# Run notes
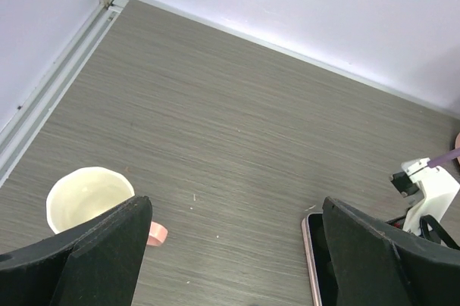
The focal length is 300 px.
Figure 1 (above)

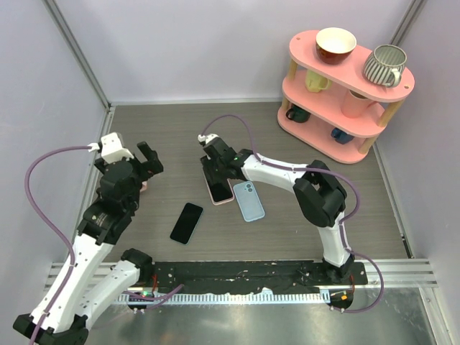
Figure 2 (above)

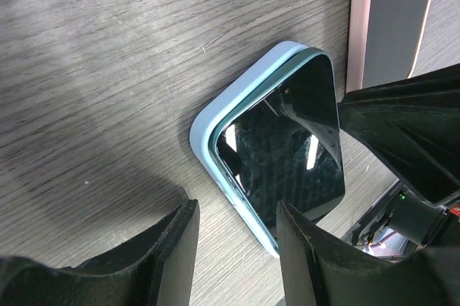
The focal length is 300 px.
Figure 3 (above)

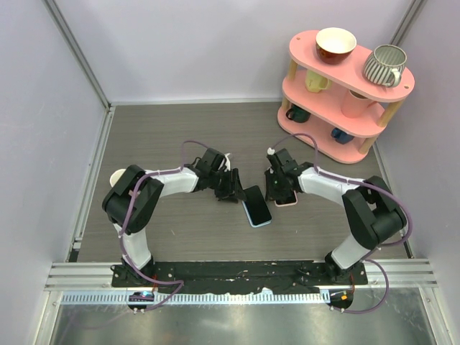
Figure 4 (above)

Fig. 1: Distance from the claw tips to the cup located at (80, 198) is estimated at 21.7 centimetres.
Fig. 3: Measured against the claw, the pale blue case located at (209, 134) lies left.
